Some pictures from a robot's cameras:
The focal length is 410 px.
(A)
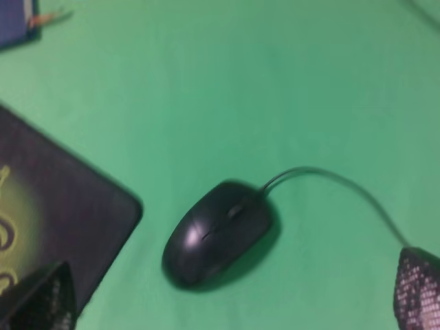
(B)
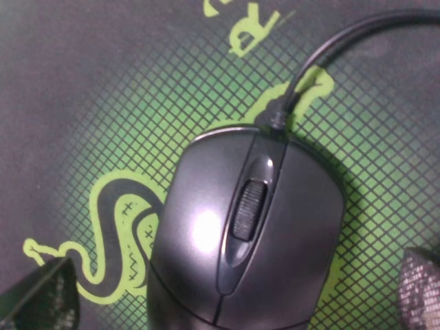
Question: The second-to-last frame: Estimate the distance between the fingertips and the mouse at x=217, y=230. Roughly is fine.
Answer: 228 millimetres

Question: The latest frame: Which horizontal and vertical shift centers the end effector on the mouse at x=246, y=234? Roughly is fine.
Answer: 4 millimetres right, then 5 millimetres up

